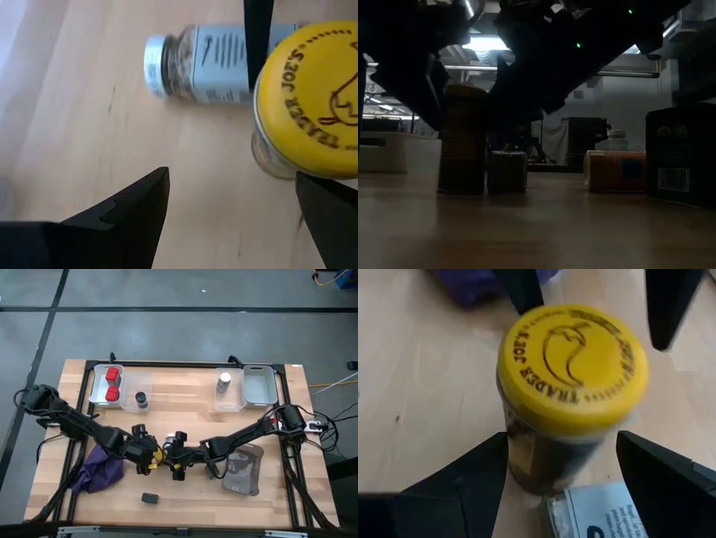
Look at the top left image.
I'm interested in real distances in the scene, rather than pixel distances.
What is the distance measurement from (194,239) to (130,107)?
0.392 feet

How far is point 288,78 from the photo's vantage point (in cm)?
7.1

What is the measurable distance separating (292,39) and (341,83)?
0.068ft

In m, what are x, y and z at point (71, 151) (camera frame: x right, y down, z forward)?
(-0.093, 0.015, 0.220)

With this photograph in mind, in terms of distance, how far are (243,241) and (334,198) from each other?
0.111 metres

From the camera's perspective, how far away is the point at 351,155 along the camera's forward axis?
0.062 m

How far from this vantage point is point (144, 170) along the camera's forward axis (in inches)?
7.81

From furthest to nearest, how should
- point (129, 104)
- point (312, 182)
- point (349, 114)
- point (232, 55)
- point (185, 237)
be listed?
point (129, 104) > point (185, 237) > point (232, 55) > point (312, 182) > point (349, 114)

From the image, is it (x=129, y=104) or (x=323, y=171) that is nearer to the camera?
(x=323, y=171)

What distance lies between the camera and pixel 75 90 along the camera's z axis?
232 millimetres

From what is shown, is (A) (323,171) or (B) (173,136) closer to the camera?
(A) (323,171)

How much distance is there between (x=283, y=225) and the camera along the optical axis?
0.162 metres

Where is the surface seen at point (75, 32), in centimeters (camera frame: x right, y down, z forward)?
(-9.9, -9.8, 24.5)

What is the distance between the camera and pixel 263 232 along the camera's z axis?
165 mm

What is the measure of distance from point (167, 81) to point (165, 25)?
3.09 inches

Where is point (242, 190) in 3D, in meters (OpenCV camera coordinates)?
(0.047, 0.041, 0.174)

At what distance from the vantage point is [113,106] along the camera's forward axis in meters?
0.217

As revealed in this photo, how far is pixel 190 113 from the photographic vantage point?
0.645 ft

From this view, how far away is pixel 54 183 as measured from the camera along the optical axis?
0.219 metres

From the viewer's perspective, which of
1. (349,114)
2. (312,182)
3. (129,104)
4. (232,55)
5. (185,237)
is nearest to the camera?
(349,114)

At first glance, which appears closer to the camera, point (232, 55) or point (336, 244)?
point (336, 244)

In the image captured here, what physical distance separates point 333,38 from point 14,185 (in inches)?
10.30

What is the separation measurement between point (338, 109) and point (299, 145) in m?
0.016
